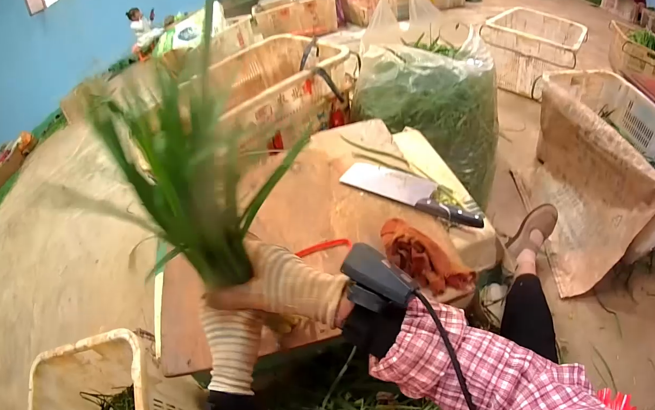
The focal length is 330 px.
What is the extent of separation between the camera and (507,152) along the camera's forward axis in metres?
1.209

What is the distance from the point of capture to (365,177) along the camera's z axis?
64.9 centimetres

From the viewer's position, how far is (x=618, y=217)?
2.302ft

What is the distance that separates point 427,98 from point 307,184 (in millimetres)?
401

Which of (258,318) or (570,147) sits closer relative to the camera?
(258,318)

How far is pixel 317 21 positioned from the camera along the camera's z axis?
8.442 ft

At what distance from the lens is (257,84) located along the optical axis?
4.102 feet

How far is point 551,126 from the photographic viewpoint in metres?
0.931

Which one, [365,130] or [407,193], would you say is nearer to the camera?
[407,193]

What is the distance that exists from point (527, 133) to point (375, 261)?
54.52 inches

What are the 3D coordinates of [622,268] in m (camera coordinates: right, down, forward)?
(0.957, 0.171, 0.751)

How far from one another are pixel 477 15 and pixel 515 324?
139.10 inches

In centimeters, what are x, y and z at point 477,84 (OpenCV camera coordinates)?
(38.4, -33.8, 78.5)

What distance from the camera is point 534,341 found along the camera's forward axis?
2.174 feet

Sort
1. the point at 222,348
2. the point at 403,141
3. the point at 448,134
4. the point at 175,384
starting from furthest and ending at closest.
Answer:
the point at 448,134, the point at 403,141, the point at 175,384, the point at 222,348

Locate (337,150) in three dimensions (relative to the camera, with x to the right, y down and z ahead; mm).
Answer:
(21, -122, 732)

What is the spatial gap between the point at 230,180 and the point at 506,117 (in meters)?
1.507

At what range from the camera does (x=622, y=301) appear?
0.691 m

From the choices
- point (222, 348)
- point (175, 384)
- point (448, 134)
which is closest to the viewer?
point (222, 348)

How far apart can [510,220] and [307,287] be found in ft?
2.935

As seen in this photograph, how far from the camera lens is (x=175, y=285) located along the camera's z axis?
0.561 meters

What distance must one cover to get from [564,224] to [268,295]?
3.410 ft
